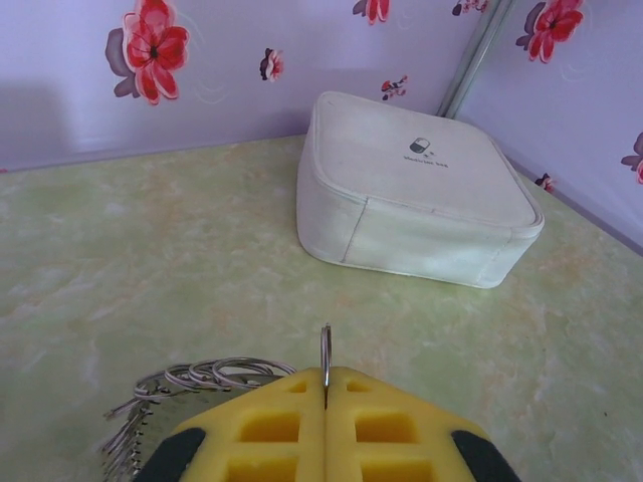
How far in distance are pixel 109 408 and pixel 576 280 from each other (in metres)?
0.539

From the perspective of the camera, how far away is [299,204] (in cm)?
43.0

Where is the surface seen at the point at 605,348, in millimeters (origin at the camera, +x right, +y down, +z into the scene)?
(311, 119, 429)

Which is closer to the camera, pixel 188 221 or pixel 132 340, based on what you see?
pixel 132 340

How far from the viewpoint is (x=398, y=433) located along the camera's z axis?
72mm

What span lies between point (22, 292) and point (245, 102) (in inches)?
14.02

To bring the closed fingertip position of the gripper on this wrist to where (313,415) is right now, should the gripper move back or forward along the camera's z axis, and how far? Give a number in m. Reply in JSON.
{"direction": "back", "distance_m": 0.026}

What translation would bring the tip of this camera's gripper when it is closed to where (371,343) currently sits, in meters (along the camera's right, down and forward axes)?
(0.044, 0.064, 0.262)

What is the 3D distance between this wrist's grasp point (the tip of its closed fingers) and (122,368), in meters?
0.250

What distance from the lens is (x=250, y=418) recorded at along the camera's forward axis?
0.071 m

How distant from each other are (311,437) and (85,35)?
1.520 ft

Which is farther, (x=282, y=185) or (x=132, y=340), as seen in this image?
(x=282, y=185)

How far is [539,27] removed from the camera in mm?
678

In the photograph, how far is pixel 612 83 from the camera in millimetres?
620

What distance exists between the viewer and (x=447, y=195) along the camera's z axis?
0.403 m

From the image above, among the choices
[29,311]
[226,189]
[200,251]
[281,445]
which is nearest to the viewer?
[281,445]

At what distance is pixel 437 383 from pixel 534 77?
0.620 metres

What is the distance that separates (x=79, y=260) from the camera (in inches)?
13.57

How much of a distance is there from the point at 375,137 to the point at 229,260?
0.706 ft

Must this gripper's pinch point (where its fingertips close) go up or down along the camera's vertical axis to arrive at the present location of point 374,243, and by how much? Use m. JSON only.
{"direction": "up", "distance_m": 0.027}

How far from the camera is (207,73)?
486mm

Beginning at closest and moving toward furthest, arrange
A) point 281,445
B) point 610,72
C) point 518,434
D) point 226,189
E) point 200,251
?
point 281,445 → point 518,434 → point 200,251 → point 226,189 → point 610,72

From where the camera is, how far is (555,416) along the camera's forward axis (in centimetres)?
34.9

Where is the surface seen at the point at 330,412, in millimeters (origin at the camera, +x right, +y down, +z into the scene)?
(1, 31, 70)

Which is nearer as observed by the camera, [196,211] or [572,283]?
[196,211]

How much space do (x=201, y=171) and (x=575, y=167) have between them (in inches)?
24.88

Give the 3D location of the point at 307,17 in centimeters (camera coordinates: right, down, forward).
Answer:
(-1.8, -29.5, 51.8)
